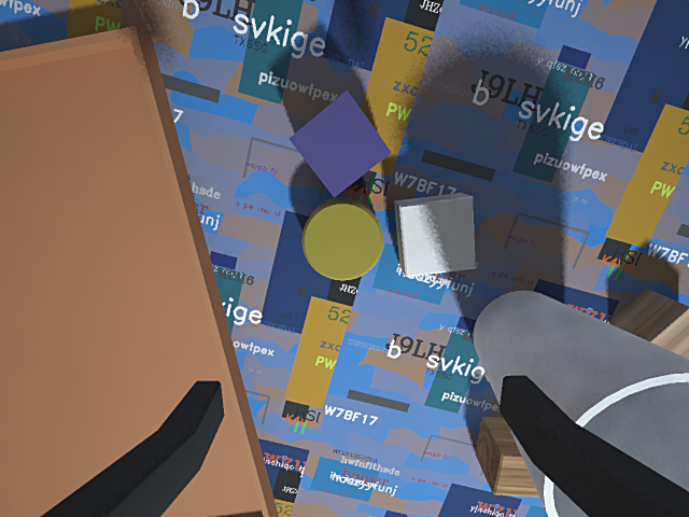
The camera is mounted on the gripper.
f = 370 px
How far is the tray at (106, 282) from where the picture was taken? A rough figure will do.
215 mm

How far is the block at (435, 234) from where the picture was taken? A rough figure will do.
187 mm

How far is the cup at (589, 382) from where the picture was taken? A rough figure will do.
123 mm

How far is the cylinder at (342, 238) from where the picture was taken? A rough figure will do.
187 mm

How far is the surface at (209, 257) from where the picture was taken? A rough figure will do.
213 mm

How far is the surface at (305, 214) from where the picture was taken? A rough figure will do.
207 mm

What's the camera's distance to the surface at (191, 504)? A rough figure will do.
255 mm

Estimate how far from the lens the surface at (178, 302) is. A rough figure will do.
218 mm

